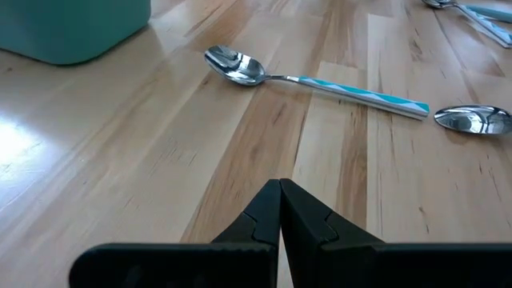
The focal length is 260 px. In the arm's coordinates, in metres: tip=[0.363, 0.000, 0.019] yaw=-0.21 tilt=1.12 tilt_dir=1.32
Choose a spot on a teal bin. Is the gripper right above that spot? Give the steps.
Teal bin: at (59, 31)
Where the gripper would land: (272, 226)
Gap right in the image ≈ -0.152 m
Gap up in the image ≈ 0.125 m
Image right, in the arm's axes = (cos(yaw), sin(yaw)) = (cos(-0.21), sin(-0.21)) = (0.978, -0.208)
Image up, in the arm's axes = (-sin(yaw), cos(yaw)) = (0.208, 0.978)
Move = gap right × image right + gap up × image up = -0.152 × (0.978, -0.208) + 0.125 × (0.208, 0.978) = (-0.123, 0.154) m
Target = tip + move = (0.363, 0.000) + (-0.123, 0.154) = (0.240, 0.154) m
Length of the move = √((-0.123)² + 0.154²) = 0.197 m
Lined up (within 0.02 m)? 0.197 ≥ 0.02, so no
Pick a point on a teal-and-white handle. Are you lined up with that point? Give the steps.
Teal-and-white handle: at (406, 107)
Where the gripper would land: (272, 226)
Gap right in the image ≈ 0.103 m
Gap up in the image ≈ 0.093 m
Image right, in the arm's axes = (cos(yaw), sin(yaw)) = (cos(-0.21), sin(-0.21)) = (0.978, -0.208)
Image up, in the arm's axes = (-sin(yaw), cos(yaw)) = (0.208, 0.978)
Move = gap right × image right + gap up × image up = 0.103 × (0.978, -0.208) + 0.093 × (0.208, 0.978) = (0.120, 0.070) m
Target = tip + move = (0.363, 0.000) + (0.120, 0.070) = (0.483, 0.070) m
Length of the move = √(0.120² + 0.070²) = 0.139 m
Lined up (within 0.02 m)? 0.139 ≥ 0.02, so no
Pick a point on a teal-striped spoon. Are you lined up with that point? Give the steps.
Teal-striped spoon: at (234, 64)
Where the gripper would land: (272, 226)
Gap right in the image ≈ -0.028 m
Gap up in the image ≈ 0.129 m
Image right, in the arm's axes = (cos(yaw), sin(yaw)) = (cos(-0.21), sin(-0.21)) = (0.978, -0.208)
Image up, in the arm's axes = (-sin(yaw), cos(yaw)) = (0.208, 0.978)
Move = gap right × image right + gap up × image up = -0.028 × (0.978, -0.208) + 0.129 × (0.208, 0.978) = (-0.001, 0.132) m
Target = tip + move = (0.363, 0.000) + (-0.001, 0.132) = (0.362, 0.132) m
Length of the move = √((-0.001)² + 0.132²) = 0.132 m
Lined up (within 0.02 m)? 0.132 ≥ 0.02, so no
